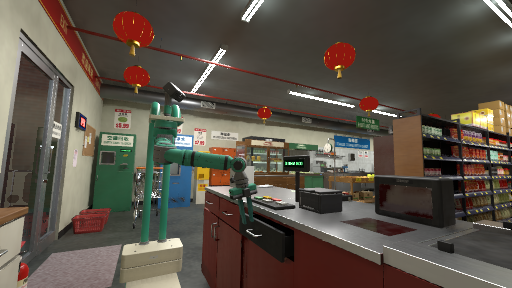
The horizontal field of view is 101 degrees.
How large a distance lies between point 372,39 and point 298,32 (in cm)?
113.1

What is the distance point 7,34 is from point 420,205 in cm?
287.8

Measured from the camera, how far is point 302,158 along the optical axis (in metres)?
1.283

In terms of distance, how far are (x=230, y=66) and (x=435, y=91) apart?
5.068 metres

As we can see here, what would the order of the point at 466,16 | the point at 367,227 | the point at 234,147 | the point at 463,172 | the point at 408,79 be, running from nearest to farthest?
the point at 367,227 < the point at 466,16 < the point at 463,172 < the point at 408,79 < the point at 234,147

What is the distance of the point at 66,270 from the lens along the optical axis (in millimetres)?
2149

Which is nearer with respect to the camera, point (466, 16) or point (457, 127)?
point (466, 16)

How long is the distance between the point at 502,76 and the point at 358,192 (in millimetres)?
3874

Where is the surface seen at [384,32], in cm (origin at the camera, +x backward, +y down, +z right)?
(-299.7, -156.7, 180.6)

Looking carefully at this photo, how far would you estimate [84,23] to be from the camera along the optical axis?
116.38 inches

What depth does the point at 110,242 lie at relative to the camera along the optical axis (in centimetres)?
292.5

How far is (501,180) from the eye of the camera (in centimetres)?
451.1

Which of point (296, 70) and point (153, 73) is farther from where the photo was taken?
point (153, 73)

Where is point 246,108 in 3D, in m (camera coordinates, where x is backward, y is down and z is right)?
(-6.600, -1.099, -0.294)

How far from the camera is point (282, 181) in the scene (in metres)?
4.544

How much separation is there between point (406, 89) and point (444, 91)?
0.982 m

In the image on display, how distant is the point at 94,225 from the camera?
10.874ft

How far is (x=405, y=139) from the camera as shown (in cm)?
303.9

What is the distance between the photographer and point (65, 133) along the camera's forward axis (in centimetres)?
306.0

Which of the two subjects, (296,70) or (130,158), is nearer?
(296,70)

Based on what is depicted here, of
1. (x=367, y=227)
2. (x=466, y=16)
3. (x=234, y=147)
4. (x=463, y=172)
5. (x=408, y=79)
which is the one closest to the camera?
(x=367, y=227)

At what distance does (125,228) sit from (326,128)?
23.515 ft

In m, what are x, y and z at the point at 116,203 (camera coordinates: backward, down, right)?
(-4.705, 1.313, -3.078)
